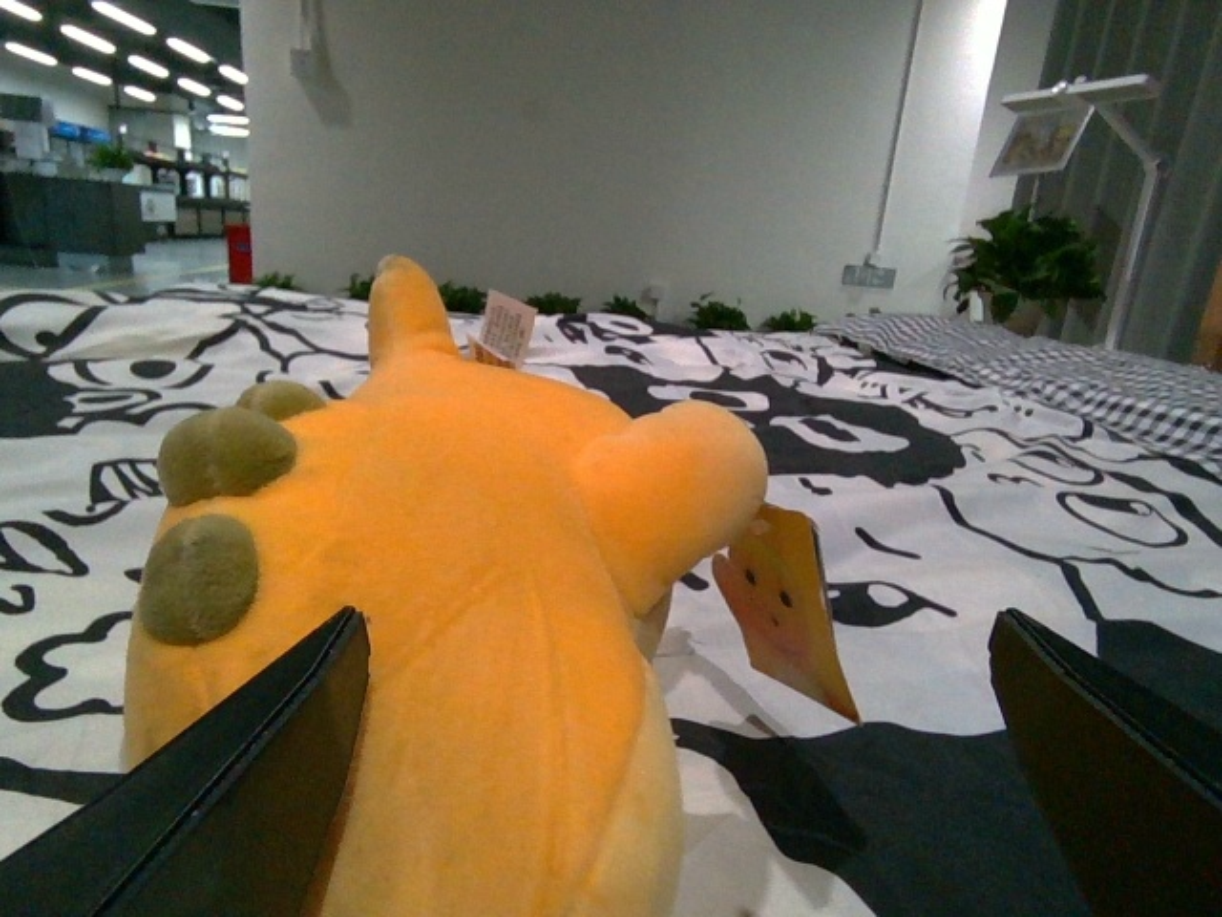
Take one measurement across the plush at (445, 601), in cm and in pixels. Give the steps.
Physical size ≈ 10.6 cm
Edges: (213, 411), (681, 795)
Size in the image = √((681 - 213)² + (795 - 411)²) = 605 px
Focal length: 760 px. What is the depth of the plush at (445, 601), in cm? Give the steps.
Distance from the camera = focal length × physical size / size in the image = 760 × 10.6 / 605 = 13.3 cm
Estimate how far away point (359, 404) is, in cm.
16.8
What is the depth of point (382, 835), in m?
0.098
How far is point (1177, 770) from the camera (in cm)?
7.1
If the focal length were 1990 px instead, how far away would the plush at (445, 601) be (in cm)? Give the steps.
Distance from the camera = focal length × physical size / size in the image = 1990 × 10.6 / 605 = 34.9 cm
